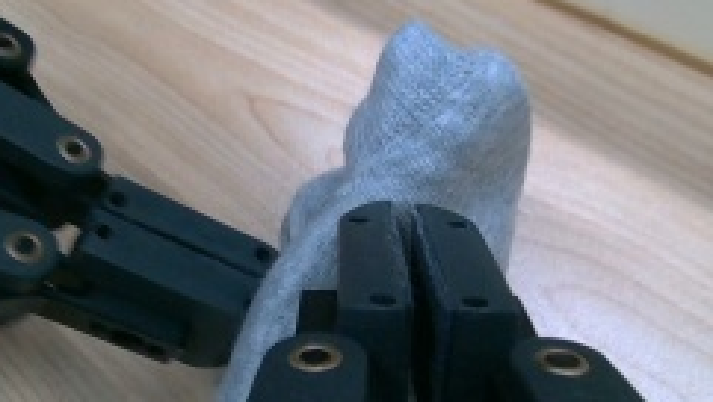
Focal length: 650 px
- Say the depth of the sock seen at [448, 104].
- 9.3 cm
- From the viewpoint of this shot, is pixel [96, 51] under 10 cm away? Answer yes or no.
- no
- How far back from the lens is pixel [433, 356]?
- 7.4 cm
